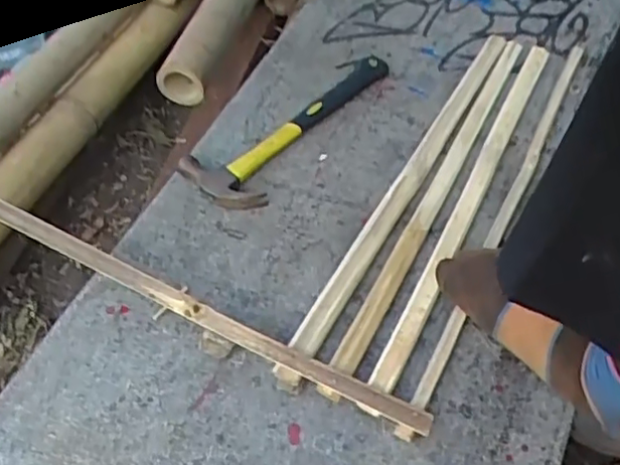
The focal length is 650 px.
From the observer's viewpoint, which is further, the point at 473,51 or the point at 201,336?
the point at 473,51

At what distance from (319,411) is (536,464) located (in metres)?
0.18

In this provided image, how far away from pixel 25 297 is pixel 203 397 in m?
0.46

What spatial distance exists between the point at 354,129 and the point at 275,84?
0.389 feet

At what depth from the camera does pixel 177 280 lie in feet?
2.03

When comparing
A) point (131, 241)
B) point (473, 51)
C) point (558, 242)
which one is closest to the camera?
point (558, 242)

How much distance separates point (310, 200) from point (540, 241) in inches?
11.27

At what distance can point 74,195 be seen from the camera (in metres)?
1.01

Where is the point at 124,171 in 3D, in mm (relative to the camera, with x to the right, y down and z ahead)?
(-300, -98, 1043)

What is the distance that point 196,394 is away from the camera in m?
0.56

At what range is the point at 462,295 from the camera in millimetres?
576

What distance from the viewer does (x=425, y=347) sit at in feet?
1.89

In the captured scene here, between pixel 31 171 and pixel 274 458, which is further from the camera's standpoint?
pixel 31 171

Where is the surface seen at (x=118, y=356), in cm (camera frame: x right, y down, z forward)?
(-17.1, 11.1, 57.7)

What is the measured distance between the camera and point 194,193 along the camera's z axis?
2.197 feet

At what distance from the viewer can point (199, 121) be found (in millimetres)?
1104

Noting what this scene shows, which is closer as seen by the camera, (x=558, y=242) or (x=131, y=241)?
(x=558, y=242)

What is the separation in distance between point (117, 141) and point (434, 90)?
55.7 cm

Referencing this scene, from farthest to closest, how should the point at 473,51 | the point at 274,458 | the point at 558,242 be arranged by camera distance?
1. the point at 473,51
2. the point at 274,458
3. the point at 558,242

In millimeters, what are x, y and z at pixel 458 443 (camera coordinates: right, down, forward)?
(123, 175, 536)

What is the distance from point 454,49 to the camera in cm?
80.4

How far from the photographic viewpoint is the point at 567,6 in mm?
826

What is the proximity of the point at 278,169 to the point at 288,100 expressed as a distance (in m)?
0.10
